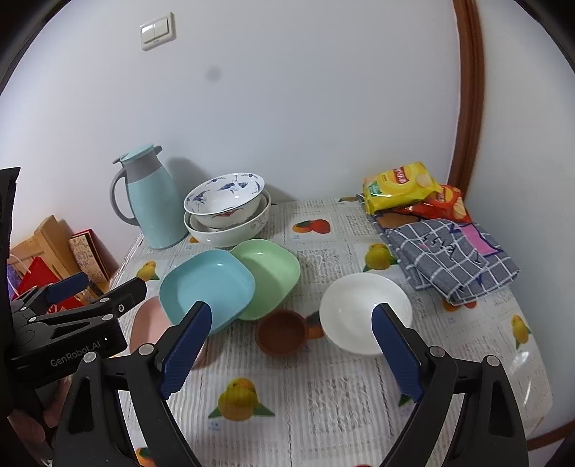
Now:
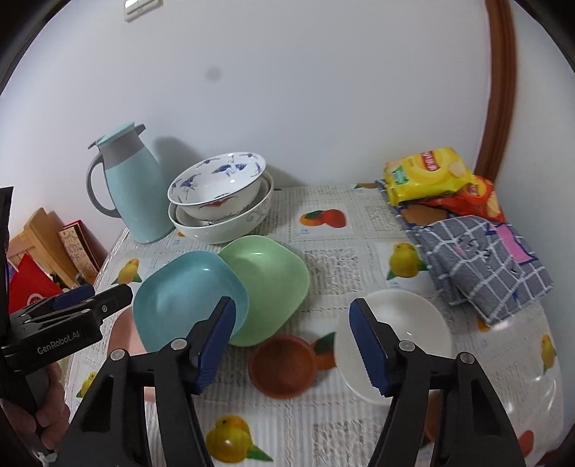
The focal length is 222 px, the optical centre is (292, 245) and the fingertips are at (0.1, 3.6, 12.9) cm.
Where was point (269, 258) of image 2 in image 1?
[269, 256]
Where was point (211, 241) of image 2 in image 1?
[219, 245]
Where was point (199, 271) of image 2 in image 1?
[215, 265]
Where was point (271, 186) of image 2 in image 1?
[268, 201]
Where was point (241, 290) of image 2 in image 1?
[249, 279]
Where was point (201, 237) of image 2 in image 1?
[212, 241]
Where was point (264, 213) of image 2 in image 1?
[264, 222]
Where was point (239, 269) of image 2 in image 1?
[245, 266]
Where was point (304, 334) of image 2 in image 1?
[298, 312]
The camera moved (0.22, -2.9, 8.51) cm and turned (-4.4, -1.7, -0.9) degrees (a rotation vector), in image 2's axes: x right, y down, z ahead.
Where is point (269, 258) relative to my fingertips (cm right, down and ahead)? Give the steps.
Match in image 1: (269, 256)
Lens distortion: small
Corrected for the turn = (269, 256) rotated by (4.4, 1.7, 0.9) degrees = (276, 239)
Disparity in y = 239 − 258 = -19 px
Pixels from centre = 239 − 245 = -6 px
Depth = (focal length × move down − pixels from centre × move ahead) / disparity = (222 × (-2.9) − (-6) × 8.51) / (-19) = (-643.8 − (-51.06)) / (-19) = -592.74 / (-19) = 31.2 cm
Right of the camera = (x − centre x) × depth / focal length = (269 − 292) × 31.2 / 222 = -3.2 cm
Down from the camera = (y − centre y) × depth / focal length = (258 − 245) × 31.2 / 222 = 1.8 cm
From the fingertips = (right, down, depth) − fingertips = (-3.2, 1.8, 31.2) − (0.1, 3.6, 12.9) = (-3.3, -1.8, 18.3) cm
Would the fingertips close on that exact spot? no
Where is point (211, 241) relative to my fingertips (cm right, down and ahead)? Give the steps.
Match in image 1: (219, 245)
Lens distortion: too large to triangulate
Depth ≈ 33.7 cm
Right of the camera ≈ -12.9 cm
Down from the camera ≈ -0.5 cm
From the fingertips = (right, down, depth) − fingertips = (-12.9, -0.5, 33.7) − (0.1, 3.6, 12.9) = (-13.0, -4.1, 20.8) cm
Would the fingertips close on that exact spot? no
